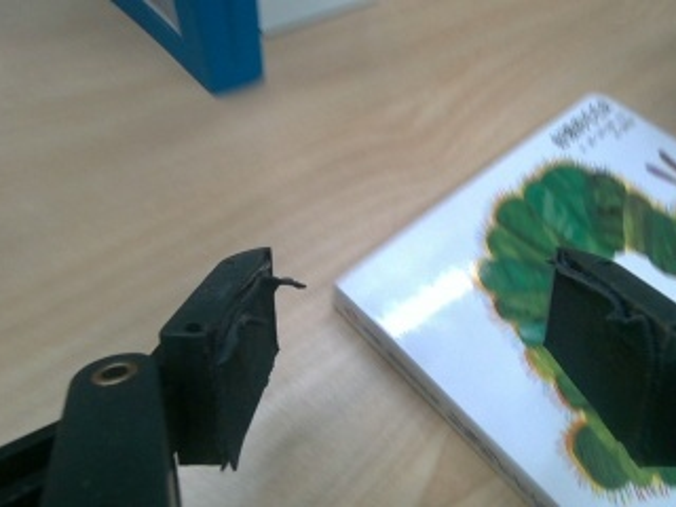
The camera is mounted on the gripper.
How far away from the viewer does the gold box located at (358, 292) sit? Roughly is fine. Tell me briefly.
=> I don't see any gold box in this image.
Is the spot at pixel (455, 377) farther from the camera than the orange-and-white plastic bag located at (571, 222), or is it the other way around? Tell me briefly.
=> There isn't an orange-and-white plastic bag in this view.
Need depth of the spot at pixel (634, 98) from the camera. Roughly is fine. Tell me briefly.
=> About 247 mm.
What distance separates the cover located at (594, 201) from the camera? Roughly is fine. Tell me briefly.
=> 184 mm, roughly.
